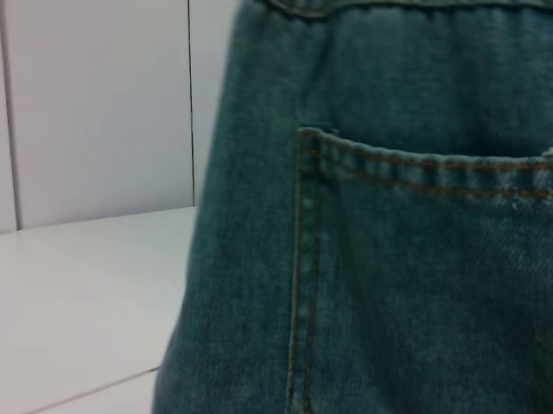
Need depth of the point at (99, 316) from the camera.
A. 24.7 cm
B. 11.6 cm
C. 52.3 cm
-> C
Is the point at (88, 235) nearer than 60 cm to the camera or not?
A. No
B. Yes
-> A
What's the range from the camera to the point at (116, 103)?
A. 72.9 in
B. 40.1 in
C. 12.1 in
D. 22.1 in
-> B
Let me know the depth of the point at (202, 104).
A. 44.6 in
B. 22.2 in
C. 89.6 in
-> A
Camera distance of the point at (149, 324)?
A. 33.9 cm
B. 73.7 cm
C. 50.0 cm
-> C
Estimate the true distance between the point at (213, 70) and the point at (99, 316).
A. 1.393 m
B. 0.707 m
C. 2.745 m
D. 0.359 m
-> B
